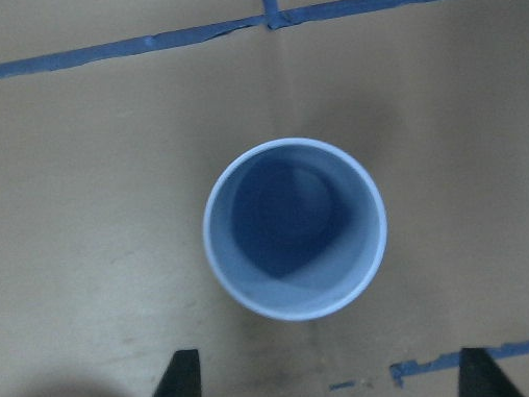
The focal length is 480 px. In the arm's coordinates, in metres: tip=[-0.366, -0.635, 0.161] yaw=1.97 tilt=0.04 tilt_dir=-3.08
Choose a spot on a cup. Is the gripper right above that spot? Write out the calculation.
Cup: pixel (296, 224)
Going straight down, the gripper lands at: (323, 314)
Gap right in the image ≈ -0.010 m
Gap up in the image ≈ 0.023 m
Image right, in the arm's axes = (cos(yaw), sin(yaw)) = (cos(1.97), sin(1.97)) = (-0.389, 0.921)
Image up, in the arm's axes = (-sin(yaw), cos(yaw)) = (-0.921, -0.389)
Move = gap right · image right + gap up · image up = -0.010 · (-0.389, 0.921) + 0.023 · (-0.921, -0.389) = (-0.017, -0.018) m
New position = tip + move = (-0.366, -0.635) + (-0.017, -0.018) = (-0.383, -0.653) m
Distance to move = √((-0.017)² + (-0.018)²) = 0.025 m
Lined up (within 0.02 m)? 0.025 ≥ 0.02, so no
